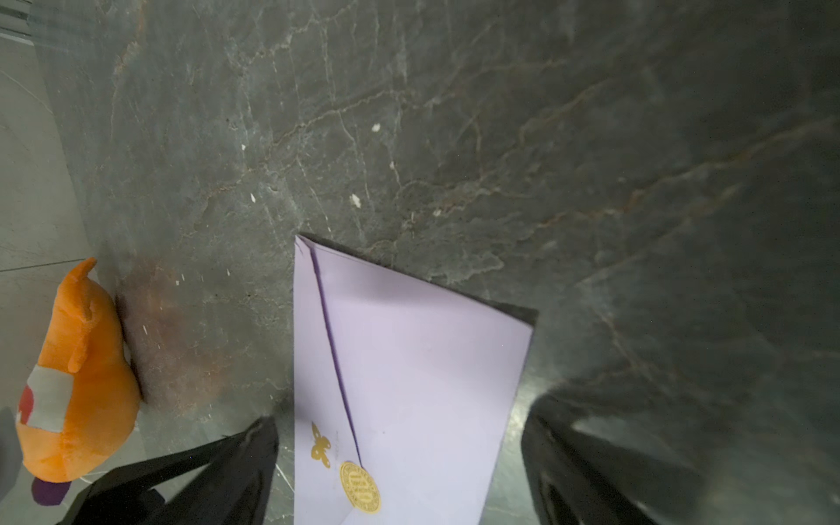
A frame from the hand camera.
Seen from the wrist camera, the gold seal at (x=357, y=482) is offset from the fingertips by 2.5 centimetres left.
Reaching the envelope at (x=409, y=358) means the fingers travel 0.1 centimetres right, 0.4 centimetres up and 2.7 centimetres forward.
The distance from the camera to the orange plush toy at (x=80, y=400) comes out to 30.3 centimetres.
To be level with the gold seal at (x=357, y=482), the gripper must still advance 2.6 centimetres.
Centering the tool tip on the orange plush toy at (x=80, y=400) calls for a sideways translation of 33.7 centimetres left.
